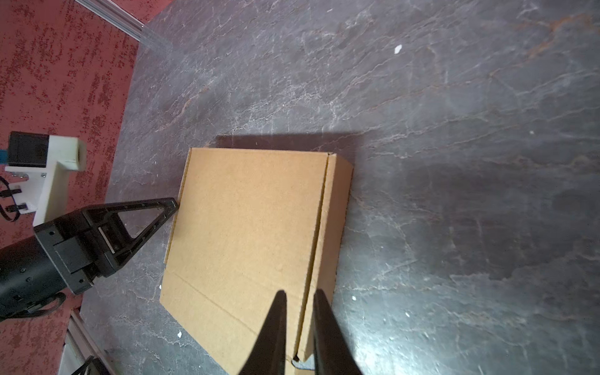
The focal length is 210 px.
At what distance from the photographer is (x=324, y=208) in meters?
0.153

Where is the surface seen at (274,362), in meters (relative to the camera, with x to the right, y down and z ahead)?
(-0.006, 0.048, 0.059)

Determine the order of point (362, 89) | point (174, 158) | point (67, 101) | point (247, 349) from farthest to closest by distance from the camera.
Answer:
point (67, 101), point (174, 158), point (362, 89), point (247, 349)

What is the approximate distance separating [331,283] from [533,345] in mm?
117

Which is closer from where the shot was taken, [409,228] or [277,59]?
[409,228]

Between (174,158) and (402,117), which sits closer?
(402,117)

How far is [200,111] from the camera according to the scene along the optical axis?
13.62 inches

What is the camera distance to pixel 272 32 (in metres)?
0.279

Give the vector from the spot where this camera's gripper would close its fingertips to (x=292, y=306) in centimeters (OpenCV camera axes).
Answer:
(-0.2, 3.3, 5.7)

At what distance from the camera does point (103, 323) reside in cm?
41.4

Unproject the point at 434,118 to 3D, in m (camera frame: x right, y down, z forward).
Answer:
(0.105, -0.045, 0.160)

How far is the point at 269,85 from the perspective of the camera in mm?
266

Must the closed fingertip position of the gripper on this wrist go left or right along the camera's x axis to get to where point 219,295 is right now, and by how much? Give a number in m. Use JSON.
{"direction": "left", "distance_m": 0.069}

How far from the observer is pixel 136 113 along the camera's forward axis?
50.3 cm

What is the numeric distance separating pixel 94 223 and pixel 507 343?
0.330 m

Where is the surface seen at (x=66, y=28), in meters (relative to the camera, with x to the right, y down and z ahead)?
(-0.558, -0.346, 0.509)

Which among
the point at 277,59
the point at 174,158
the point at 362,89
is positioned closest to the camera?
the point at 362,89

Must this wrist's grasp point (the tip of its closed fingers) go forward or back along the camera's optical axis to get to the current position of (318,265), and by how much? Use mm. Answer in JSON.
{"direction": "forward", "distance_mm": 55}

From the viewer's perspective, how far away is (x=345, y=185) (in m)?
0.177

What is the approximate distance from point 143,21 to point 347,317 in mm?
833

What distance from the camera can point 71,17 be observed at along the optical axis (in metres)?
0.516

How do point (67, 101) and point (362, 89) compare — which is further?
point (67, 101)

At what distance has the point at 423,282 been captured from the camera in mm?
148

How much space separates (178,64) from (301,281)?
45.8 cm

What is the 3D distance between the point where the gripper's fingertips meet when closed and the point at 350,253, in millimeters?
97

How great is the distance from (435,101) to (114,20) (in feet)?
2.655

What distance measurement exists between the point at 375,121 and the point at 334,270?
0.125 m
